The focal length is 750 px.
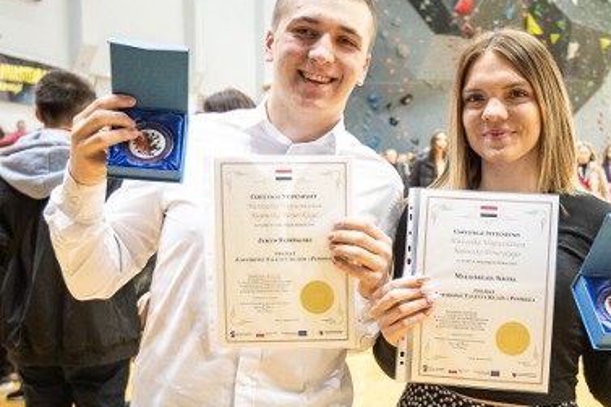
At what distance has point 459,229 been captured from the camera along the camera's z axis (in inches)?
54.3

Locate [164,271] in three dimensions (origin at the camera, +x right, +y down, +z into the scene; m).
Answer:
(-0.27, 0.13, 1.47)

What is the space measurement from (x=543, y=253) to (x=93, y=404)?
1841 mm

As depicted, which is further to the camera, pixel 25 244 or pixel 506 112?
pixel 25 244

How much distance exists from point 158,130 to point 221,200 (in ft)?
0.54

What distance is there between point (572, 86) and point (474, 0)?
3261 millimetres

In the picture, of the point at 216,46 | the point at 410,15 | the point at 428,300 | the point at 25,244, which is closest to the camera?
the point at 428,300

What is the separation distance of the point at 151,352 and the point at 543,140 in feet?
3.00

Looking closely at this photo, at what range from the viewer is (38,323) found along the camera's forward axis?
258 cm

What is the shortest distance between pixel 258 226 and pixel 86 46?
11013mm

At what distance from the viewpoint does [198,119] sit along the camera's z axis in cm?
160

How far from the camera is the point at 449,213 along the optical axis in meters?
1.39

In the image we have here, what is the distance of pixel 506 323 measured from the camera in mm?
1367

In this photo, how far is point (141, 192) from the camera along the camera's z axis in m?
1.55

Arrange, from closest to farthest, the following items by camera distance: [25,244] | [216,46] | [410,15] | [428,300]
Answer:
[428,300]
[25,244]
[216,46]
[410,15]

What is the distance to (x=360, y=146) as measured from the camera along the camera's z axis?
5.24ft

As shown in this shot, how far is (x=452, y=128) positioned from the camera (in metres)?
1.64

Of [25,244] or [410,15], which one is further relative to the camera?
[410,15]

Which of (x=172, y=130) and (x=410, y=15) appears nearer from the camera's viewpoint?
(x=172, y=130)

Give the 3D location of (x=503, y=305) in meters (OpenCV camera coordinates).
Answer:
(0.37, 0.19, 1.37)

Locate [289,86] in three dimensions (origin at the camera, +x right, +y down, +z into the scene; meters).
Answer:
(-0.03, -0.23, 1.49)

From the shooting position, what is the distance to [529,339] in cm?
135

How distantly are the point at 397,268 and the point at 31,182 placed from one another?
169cm
